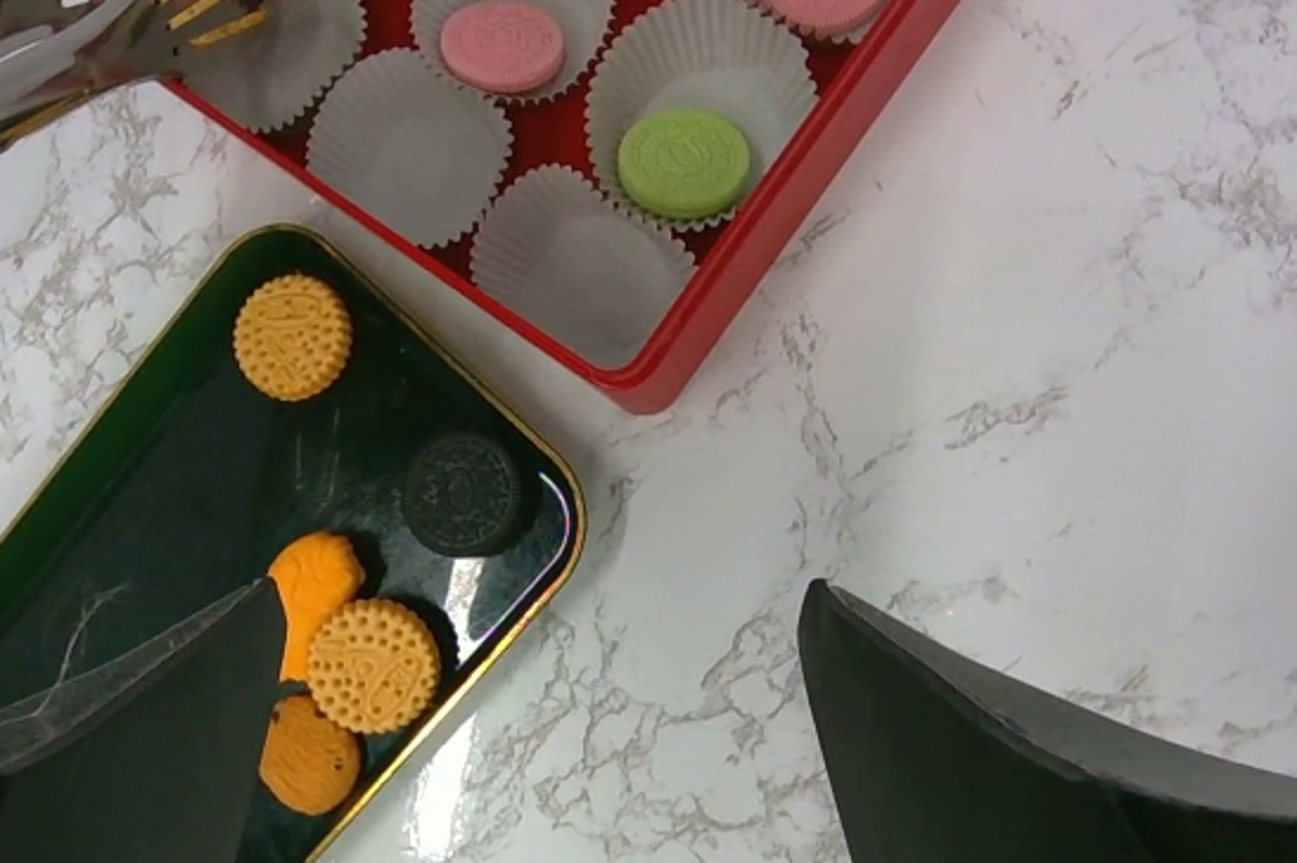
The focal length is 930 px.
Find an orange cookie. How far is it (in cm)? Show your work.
Location: (375, 662)
Edge pixels: (374, 601), (374, 733)
Size in pixels = 733 − 601 = 132 px
Physical size ≈ 4.8 cm
Distance from the camera = focal length × physical size / size in pixels = 930 × 4.8 / 132 = 33.8 cm
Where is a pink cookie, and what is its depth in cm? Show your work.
Location: (501, 46)
Edge pixels: (442, 47), (563, 47)
Size in pixels = 563 − 442 = 121 px
Physical size ≈ 4.4 cm
Distance from the camera = focal length × physical size / size in pixels = 930 × 4.4 / 121 = 33.8 cm
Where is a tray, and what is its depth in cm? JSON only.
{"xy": [197, 477], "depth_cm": 36.9}
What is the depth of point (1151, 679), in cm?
28.1
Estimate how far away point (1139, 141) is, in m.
0.294
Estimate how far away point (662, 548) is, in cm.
32.3
